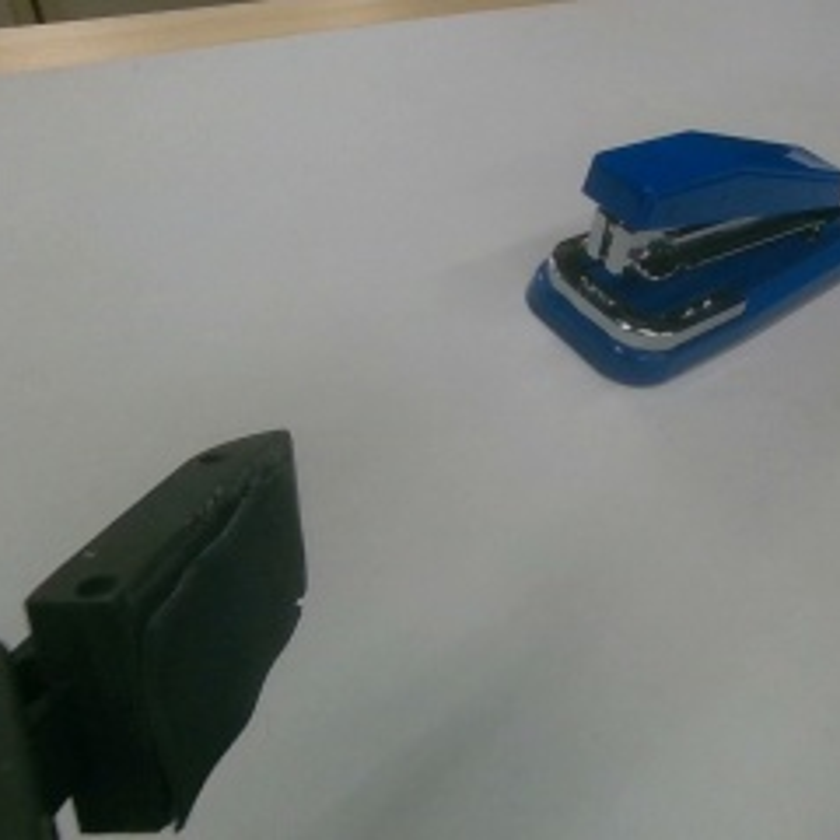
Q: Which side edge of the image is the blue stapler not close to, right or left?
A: left
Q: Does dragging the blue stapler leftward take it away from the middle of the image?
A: no
